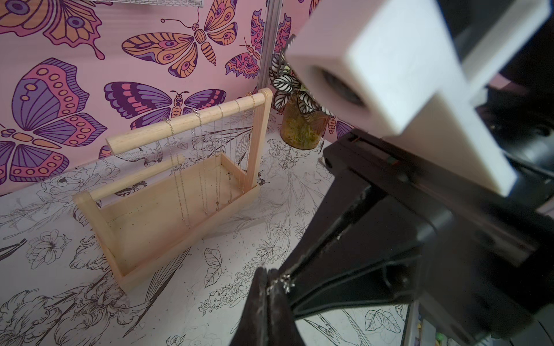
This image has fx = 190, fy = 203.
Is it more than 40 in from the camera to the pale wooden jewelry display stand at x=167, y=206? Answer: No.
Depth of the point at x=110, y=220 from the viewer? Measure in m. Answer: 0.377 m.
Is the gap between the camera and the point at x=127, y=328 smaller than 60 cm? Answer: Yes.
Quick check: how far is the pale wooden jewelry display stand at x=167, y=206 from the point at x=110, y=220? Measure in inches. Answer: 4.0 in.
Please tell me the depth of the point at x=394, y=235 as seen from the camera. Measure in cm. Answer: 7.9 cm.
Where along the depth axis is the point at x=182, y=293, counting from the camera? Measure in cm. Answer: 32.2 cm.
